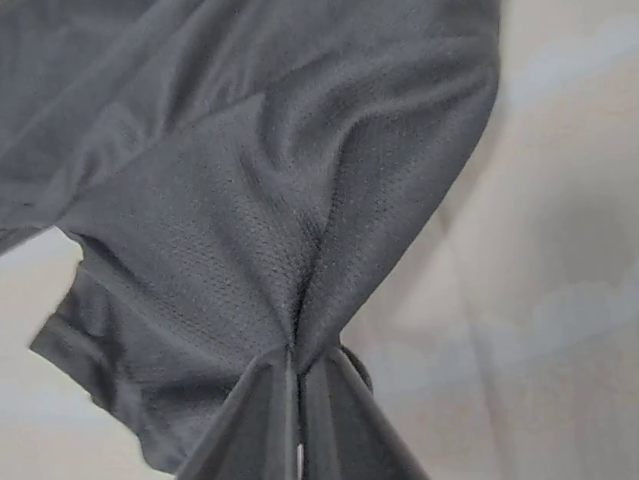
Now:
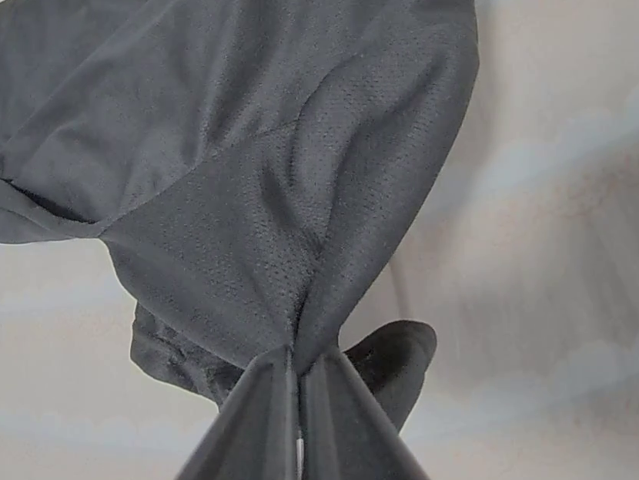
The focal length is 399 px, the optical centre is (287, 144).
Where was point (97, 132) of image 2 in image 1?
[72, 189]
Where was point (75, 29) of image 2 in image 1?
[53, 51]
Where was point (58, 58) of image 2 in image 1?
[31, 84]
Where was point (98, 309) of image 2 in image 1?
[70, 429]
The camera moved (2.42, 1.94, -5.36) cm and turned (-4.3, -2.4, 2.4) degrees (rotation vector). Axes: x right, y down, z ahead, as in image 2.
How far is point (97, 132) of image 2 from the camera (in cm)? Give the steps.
Same point in image 1: (72, 189)
Lens distortion: too large to triangulate
Depth by eye ~ 22.8 cm
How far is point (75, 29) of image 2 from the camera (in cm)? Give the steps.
Same point in image 1: (53, 51)
Lens distortion: too large to triangulate
Depth by eye ~ 29.3 cm
